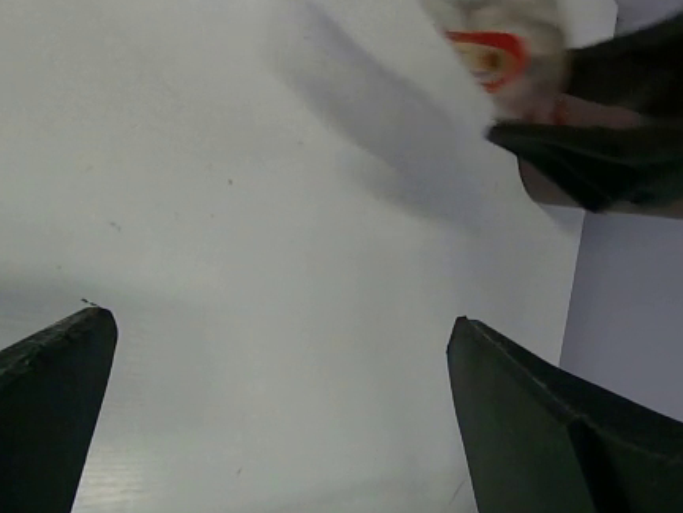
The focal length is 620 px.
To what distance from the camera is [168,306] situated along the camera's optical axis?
0.327 metres

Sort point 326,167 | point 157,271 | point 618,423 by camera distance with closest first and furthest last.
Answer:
1. point 618,423
2. point 157,271
3. point 326,167

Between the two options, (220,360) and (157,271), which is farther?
(220,360)

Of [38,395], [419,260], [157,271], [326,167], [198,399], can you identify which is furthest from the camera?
[419,260]

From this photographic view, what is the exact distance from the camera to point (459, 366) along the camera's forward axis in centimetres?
14.0

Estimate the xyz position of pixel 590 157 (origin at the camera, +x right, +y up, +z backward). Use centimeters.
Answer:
(12.7, 5.1, -32.6)

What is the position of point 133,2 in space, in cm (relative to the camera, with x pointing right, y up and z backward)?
(-10.1, 12.3, -29.4)

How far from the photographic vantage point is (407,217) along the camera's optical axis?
50.0 cm

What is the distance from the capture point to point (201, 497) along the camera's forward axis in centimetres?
35.9

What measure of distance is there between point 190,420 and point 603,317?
65.1cm

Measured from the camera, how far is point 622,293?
0.829 meters

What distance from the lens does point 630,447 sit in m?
0.074

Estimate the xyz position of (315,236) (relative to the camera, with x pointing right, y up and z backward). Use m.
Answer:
(-0.018, 0.013, -0.416)

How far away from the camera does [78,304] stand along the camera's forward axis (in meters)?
0.287

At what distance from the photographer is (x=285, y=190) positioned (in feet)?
1.278

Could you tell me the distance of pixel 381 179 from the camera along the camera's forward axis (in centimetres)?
46.8

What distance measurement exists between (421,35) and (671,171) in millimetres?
254

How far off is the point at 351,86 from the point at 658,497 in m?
0.393

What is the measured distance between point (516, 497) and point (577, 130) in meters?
0.256

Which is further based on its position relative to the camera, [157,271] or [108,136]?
[157,271]

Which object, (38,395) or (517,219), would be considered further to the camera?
(517,219)

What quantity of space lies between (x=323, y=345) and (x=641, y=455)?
1.211 ft

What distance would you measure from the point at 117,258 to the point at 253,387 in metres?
0.128
